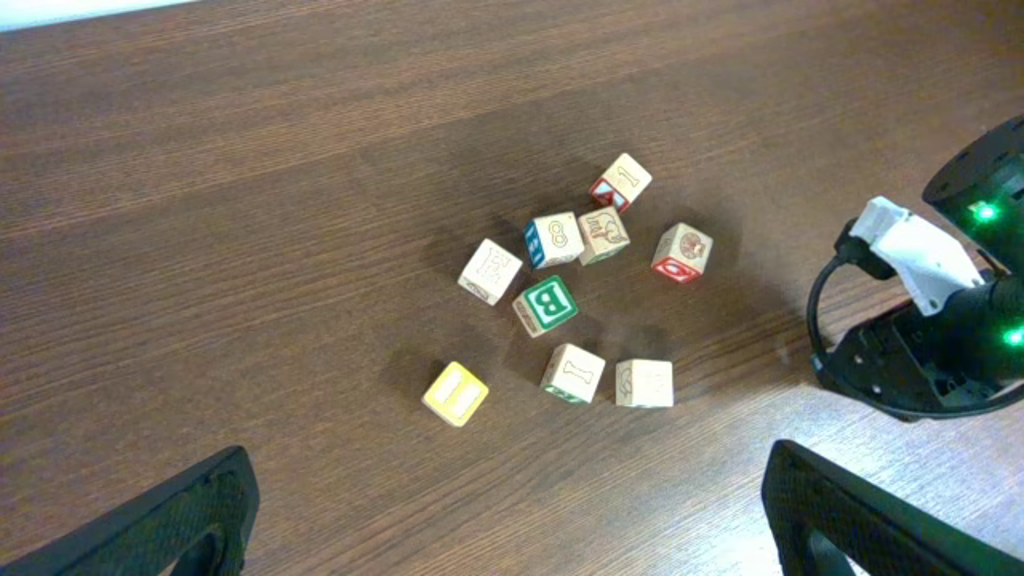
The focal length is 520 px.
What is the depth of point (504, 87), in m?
0.423
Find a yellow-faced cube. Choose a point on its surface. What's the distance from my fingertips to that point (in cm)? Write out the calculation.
Where the fingertips would meet: pixel (508, 473), depth ≈ 9.5 cm
Yellow-faced cube: pixel (456, 392), depth ≈ 32.1 cm
Ahead = object depth − fingertip depth = 32.1 − 9.5 = 22.6 cm
Right of the fingertips ≈ -3.4 cm
Down from the fingertips ≈ 3.0 cm
Total distance = √(ahead² + right² + down²) = √(22.6² + (-3.4)² + 3.0²) = 23.1 cm
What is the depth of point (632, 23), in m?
0.471
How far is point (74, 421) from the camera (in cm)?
29.9
